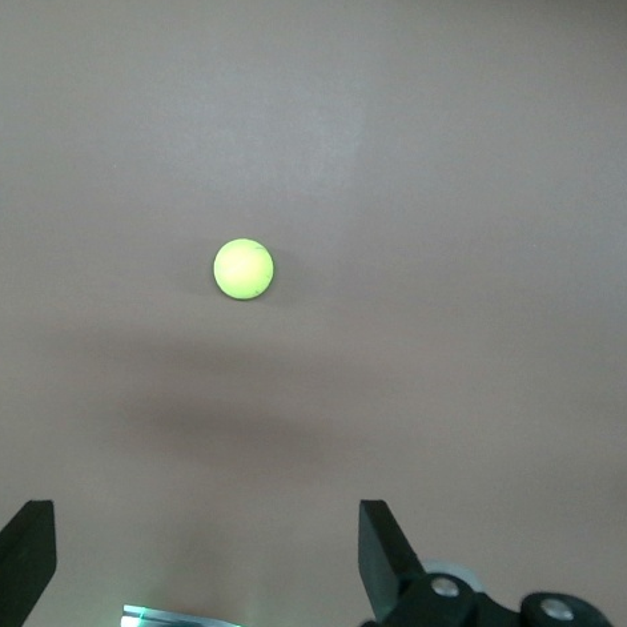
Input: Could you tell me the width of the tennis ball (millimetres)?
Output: 65
